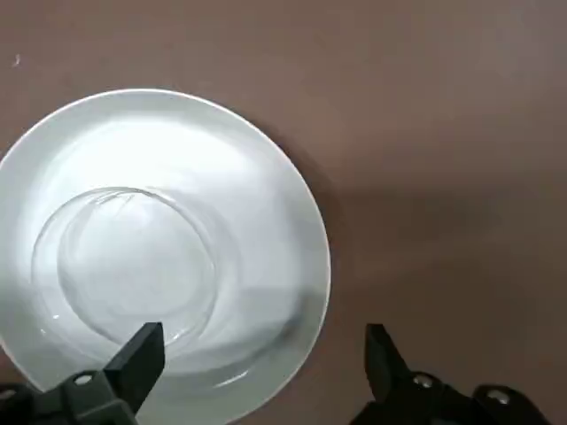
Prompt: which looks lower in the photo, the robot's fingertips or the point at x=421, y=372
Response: the point at x=421, y=372

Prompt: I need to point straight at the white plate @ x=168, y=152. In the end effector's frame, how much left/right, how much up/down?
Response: 54 millimeters left / 81 millimeters up

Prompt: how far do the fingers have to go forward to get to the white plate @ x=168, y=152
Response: around 35 millimeters

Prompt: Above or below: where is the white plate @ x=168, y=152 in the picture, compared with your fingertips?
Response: above

